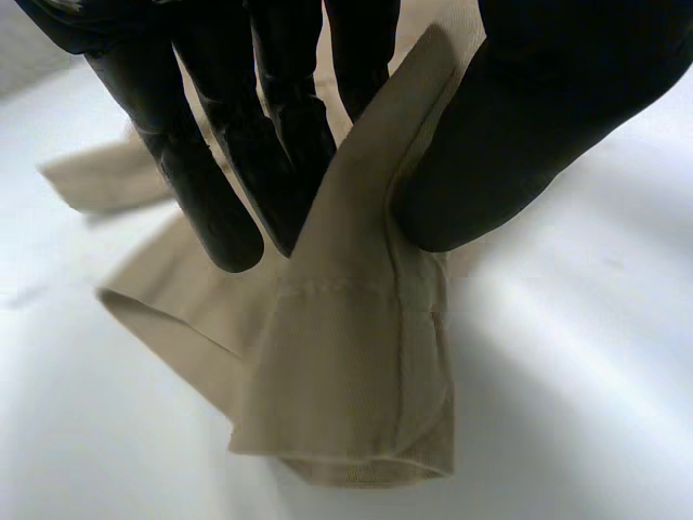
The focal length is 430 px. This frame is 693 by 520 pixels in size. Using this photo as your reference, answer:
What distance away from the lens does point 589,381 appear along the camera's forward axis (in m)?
0.17

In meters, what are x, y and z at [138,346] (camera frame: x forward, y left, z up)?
(0.222, 0.110, -0.043)

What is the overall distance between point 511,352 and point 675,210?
11.2cm

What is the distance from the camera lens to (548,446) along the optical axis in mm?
158

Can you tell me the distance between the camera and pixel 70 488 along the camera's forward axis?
18.6 centimetres

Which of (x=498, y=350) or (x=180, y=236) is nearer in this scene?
(x=498, y=350)

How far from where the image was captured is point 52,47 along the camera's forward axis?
2.159 feet

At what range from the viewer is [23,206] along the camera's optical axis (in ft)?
1.21

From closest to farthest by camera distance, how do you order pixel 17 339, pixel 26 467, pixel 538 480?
pixel 538 480 → pixel 26 467 → pixel 17 339

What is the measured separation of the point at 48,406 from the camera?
213 mm

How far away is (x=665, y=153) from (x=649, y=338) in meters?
0.11

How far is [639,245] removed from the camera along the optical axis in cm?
19.7

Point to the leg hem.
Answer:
[357, 369]

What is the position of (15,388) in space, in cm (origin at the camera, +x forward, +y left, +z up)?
(22.6, 17.8, -6.7)

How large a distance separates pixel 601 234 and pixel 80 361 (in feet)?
0.90

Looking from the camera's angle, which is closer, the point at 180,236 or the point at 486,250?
the point at 486,250

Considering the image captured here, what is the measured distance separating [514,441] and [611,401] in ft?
0.13

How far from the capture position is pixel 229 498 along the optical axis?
17.1cm
